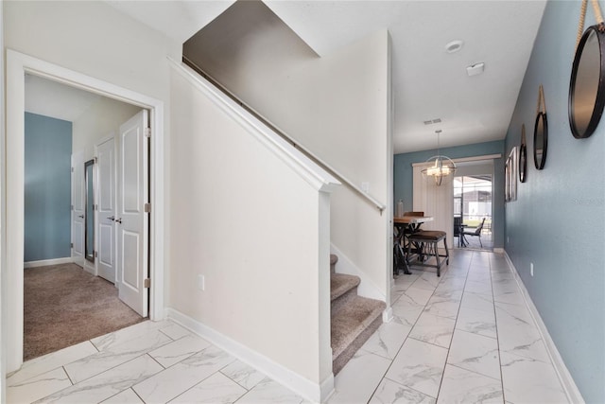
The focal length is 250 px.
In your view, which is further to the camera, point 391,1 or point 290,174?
point 391,1

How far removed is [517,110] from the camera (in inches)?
146

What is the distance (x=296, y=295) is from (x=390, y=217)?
55.1 inches

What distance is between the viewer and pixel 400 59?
2.76m

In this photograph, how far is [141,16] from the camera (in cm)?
205

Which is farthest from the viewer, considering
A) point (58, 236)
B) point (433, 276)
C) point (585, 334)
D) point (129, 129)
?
point (58, 236)

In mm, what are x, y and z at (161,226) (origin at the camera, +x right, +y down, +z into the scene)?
(-1242, 216, 2215)

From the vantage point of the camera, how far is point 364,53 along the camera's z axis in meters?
2.36

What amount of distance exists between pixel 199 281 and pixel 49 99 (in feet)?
12.9

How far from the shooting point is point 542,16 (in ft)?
6.94

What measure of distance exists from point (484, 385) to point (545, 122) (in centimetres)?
190

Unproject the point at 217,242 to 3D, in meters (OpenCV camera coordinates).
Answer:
(-0.61, 0.29, 1.81)

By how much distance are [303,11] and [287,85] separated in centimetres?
95

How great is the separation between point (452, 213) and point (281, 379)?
20.9ft

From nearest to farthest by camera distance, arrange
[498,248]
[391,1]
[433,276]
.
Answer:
[391,1] < [433,276] < [498,248]

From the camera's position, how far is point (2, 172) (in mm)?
1400

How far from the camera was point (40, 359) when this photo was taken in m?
1.65

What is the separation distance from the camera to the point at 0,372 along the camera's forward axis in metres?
1.17

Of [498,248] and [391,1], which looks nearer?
[391,1]

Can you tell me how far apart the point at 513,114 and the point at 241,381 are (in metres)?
5.26

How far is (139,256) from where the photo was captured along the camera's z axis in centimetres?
226

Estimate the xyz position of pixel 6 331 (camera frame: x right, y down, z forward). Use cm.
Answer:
(-168, 74, 143)

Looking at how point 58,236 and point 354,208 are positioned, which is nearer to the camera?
point 354,208
